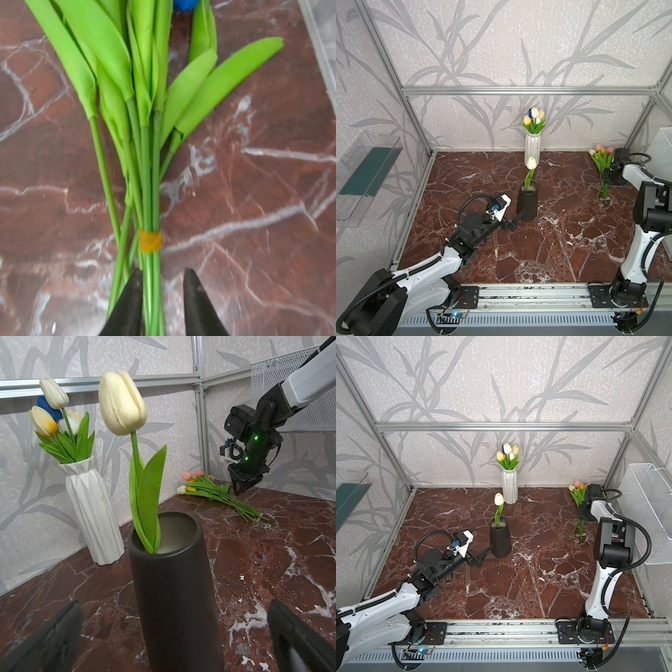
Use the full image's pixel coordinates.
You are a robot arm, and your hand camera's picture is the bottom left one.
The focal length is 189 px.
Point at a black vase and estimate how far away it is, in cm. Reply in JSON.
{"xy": [174, 583], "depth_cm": 15.2}
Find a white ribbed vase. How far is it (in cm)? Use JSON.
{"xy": [92, 510], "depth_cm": 41.0}
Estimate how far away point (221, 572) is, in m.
0.40
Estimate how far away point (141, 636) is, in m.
0.31
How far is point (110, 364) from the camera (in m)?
0.54
